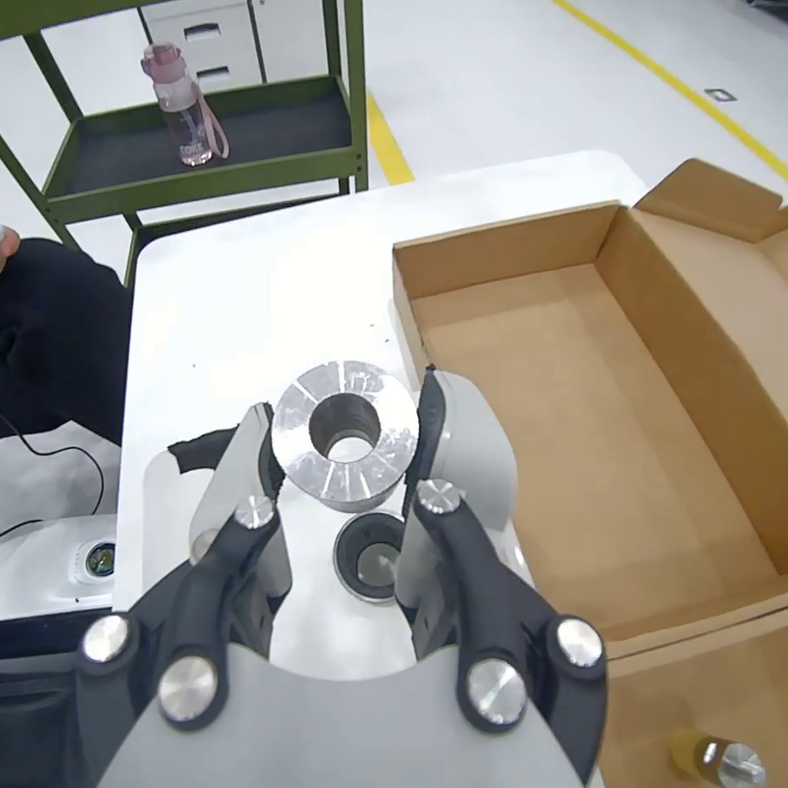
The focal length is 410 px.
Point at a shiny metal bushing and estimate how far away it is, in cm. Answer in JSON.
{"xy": [361, 389], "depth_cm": 11.3}
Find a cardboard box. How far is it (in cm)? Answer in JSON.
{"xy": [706, 392], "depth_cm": 30.1}
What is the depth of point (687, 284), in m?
0.30
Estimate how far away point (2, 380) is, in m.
0.47
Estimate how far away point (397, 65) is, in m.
1.83
